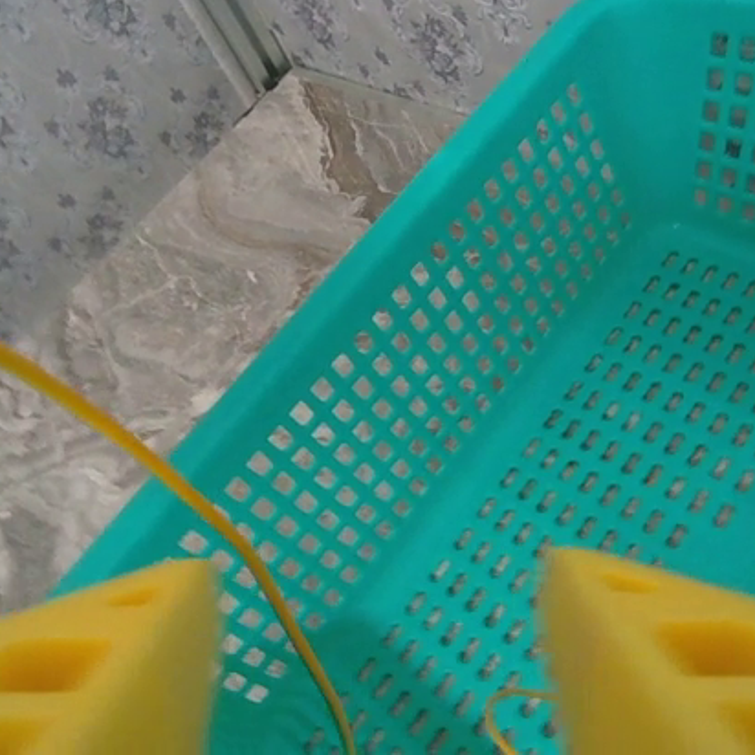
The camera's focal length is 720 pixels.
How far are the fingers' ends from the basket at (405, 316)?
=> 16.2 cm.
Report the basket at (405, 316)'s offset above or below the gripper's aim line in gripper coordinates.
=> Down by 3.5 cm.
